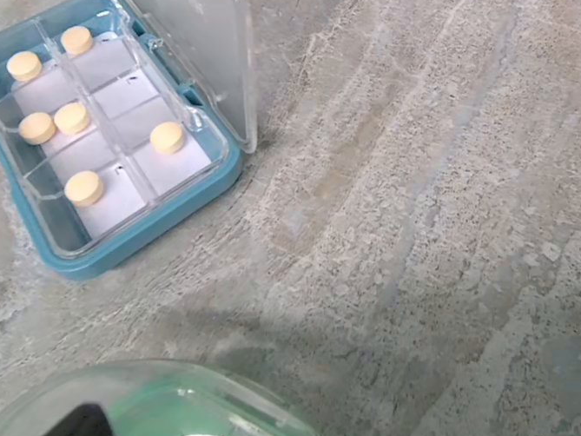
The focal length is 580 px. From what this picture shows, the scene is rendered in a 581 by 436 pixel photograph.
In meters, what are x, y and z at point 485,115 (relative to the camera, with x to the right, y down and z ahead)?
(0.079, -0.038, 0.225)

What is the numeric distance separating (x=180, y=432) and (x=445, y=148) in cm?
12.5

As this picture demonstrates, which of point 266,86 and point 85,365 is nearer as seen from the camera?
point 85,365

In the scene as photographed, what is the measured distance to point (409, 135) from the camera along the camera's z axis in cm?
22.4

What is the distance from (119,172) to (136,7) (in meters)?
0.075

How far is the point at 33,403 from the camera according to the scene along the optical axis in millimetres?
193

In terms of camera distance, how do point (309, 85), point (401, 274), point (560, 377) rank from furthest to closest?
1. point (309, 85)
2. point (401, 274)
3. point (560, 377)

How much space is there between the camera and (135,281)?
0.208 metres

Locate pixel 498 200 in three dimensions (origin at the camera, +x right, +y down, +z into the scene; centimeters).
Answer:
(7.7, -0.6, 20.7)

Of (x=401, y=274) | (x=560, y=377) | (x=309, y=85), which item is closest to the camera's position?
(x=560, y=377)

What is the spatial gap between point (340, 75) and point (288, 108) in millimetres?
26

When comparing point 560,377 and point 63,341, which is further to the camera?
point 63,341

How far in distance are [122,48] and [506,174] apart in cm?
16.4

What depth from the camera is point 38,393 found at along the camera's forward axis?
0.194 metres

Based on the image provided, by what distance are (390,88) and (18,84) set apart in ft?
0.490

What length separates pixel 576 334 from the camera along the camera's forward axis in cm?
18.3

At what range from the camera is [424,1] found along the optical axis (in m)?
0.260

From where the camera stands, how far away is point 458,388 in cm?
18.1

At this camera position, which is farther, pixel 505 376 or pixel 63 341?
pixel 63 341

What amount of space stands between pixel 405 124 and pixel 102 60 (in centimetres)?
12.8

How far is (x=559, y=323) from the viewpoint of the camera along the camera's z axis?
0.607 feet

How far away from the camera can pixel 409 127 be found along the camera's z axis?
0.226 m

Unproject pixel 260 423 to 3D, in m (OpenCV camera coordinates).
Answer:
(-0.006, 0.048, 0.168)
